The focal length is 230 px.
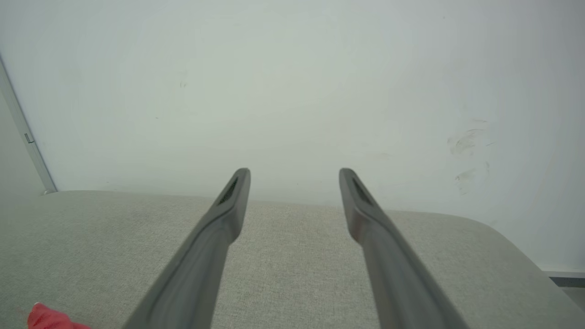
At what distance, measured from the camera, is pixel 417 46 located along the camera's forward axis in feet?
1.585

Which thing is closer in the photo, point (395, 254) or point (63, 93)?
point (395, 254)

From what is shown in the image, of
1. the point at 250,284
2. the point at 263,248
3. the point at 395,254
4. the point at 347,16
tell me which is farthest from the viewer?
the point at 347,16

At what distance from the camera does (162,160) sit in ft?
2.291

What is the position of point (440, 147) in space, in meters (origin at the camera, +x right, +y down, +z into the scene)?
(0.372, -0.036, 0.552)

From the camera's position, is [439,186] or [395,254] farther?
[439,186]

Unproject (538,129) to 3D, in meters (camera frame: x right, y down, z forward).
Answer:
(0.582, -0.077, 0.500)

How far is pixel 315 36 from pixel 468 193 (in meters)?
0.559

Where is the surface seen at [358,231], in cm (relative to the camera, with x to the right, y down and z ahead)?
(2.5, 2.6, 8.4)

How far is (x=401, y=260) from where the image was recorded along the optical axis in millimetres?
65

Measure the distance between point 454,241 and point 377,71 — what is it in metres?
0.380

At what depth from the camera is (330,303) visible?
264 mm

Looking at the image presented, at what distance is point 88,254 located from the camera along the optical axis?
337 mm

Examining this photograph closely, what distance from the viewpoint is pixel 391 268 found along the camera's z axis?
64 mm

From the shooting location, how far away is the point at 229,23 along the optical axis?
1.725 feet

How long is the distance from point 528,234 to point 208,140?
3.103 ft

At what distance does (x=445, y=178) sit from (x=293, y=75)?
47.3cm

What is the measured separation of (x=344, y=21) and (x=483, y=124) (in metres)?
0.405

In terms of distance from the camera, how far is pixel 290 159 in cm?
62.3

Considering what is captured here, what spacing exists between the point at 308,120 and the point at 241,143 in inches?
7.88

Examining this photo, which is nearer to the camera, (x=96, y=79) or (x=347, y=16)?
(x=347, y=16)

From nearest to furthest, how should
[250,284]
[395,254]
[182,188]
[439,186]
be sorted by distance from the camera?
[395,254], [250,284], [439,186], [182,188]

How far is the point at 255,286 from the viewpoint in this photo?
0.286 m
